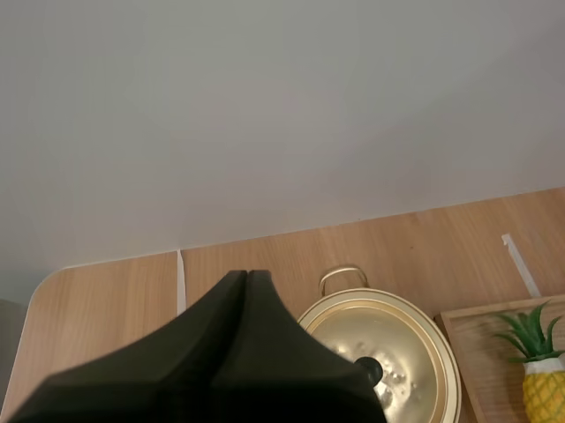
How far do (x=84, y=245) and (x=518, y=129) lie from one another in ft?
1.789

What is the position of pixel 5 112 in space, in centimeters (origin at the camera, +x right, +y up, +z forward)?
(-21.5, 7.5, 25.9)

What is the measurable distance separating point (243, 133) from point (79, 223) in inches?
9.49

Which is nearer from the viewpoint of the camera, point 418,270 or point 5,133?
point 5,133

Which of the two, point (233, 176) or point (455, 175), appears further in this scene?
point (455, 175)

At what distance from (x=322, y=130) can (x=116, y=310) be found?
36.7 cm

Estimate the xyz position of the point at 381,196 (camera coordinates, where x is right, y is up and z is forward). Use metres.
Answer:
(0.122, 0.019, 0.452)

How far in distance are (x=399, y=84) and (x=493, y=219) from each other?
11.77 inches

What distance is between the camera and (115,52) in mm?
231

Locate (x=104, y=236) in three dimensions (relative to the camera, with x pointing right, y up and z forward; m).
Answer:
(-0.238, -0.034, 0.440)

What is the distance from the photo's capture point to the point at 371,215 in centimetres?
49.4

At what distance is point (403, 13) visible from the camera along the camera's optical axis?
237 millimetres

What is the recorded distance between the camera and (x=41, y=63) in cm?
23.1

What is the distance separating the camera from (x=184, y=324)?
8.2 cm

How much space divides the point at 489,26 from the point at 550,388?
32.9cm

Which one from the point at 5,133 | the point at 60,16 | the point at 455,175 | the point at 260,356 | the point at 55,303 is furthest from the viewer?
the point at 55,303

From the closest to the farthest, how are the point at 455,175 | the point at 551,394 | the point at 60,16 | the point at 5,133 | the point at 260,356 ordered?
the point at 260,356 → the point at 60,16 → the point at 5,133 → the point at 551,394 → the point at 455,175

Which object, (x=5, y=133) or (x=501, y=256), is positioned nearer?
(x=5, y=133)

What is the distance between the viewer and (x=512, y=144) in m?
0.395

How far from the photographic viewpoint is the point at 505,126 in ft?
1.198

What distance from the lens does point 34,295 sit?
0.488 m

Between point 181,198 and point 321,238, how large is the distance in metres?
0.206

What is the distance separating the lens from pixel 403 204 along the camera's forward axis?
0.482m
